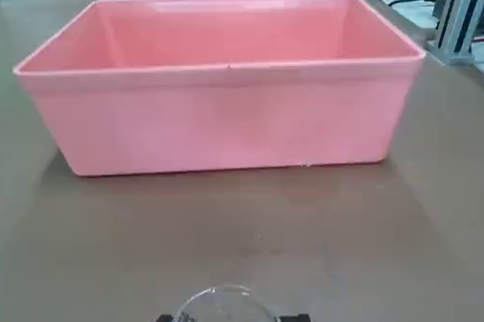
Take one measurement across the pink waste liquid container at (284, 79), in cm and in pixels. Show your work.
Real size: about 30.3 cm
Edges: (27, 91), (418, 72)
Size in pixels = sqrt((418 - 27)^2 + (91 - 72)^2) = 391 px
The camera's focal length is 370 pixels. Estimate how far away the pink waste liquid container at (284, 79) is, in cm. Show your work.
Distance from the camera = focal length * real size / size in pixels = 370 * 30.3 / 391 = 28.7 cm
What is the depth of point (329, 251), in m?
0.274
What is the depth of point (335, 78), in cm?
28.7
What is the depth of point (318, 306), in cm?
23.8
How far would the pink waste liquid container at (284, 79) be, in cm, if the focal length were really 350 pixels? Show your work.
Distance from the camera = focal length * real size / size in pixels = 350 * 30.3 / 391 = 27.1 cm
